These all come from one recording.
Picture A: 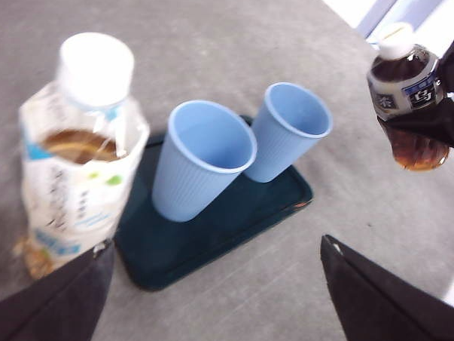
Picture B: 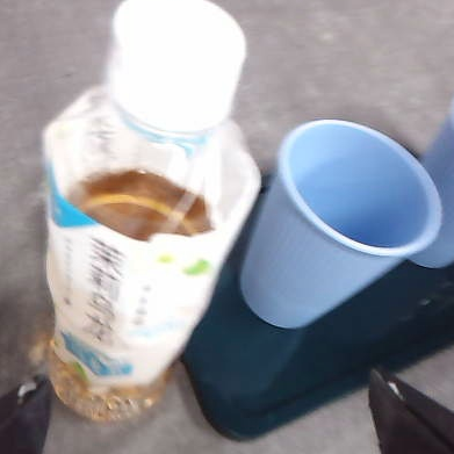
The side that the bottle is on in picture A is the left.
